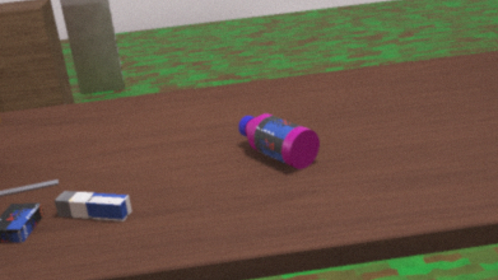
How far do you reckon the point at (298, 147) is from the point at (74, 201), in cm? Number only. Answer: 28.4
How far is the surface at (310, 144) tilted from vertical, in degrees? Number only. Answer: 0
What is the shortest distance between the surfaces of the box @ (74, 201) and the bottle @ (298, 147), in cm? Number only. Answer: 19.3
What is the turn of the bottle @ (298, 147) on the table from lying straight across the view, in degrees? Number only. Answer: 51
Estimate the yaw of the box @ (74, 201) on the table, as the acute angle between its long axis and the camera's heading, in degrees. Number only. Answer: 73
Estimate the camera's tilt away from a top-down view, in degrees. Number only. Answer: 66
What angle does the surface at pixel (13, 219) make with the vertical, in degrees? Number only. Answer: 90
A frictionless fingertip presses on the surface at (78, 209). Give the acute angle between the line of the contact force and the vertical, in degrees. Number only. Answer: 89
